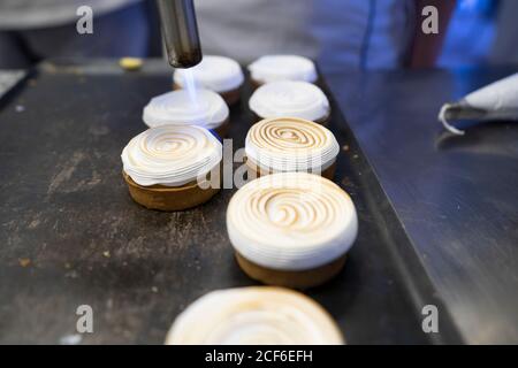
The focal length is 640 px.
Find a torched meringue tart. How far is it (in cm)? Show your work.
Location: (253, 319)
Opposite edges: (175, 321), (334, 321)
Size in pixels = 334 − 175 = 159 px
Physical size ≈ 9.0 cm
Depth = focal length × physical size / size in pixels = 640 × 9.0 / 159 = 36.2 cm
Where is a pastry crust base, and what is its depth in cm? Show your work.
Location: (290, 275)
Opposite edges: (241, 268), (336, 274)
Size in pixels = √((336 − 241)² + (274 − 268)²) = 95 px
Physical size ≈ 6.0 cm
Depth = focal length × physical size / size in pixels = 640 × 6.0 / 95 = 40.4 cm
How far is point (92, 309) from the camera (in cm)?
39.2
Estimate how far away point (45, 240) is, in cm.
44.4
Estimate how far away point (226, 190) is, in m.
0.50
